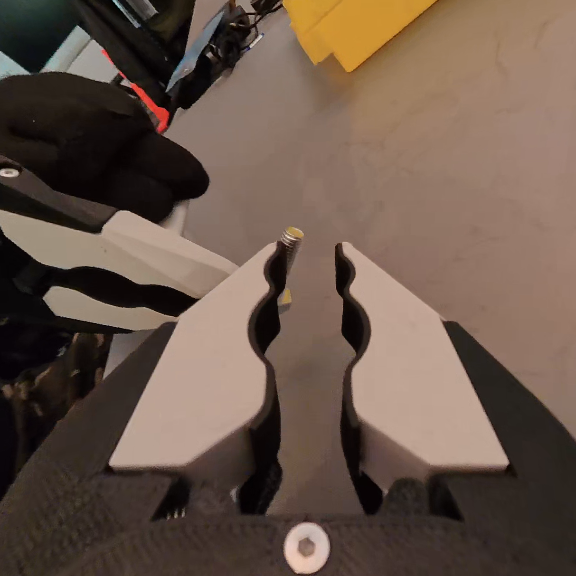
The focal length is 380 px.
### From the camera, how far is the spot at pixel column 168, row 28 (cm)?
Approx. 180.0 cm.

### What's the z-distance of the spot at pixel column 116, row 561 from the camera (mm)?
Approx. 50 mm.

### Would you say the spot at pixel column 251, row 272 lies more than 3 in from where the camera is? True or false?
True.

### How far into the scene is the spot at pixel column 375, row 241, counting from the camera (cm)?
Approx. 21.6 cm.

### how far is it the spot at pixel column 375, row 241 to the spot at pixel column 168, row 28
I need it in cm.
Approx. 206.0 cm.

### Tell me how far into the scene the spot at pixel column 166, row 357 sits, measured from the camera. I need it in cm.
Approx. 8.5 cm.

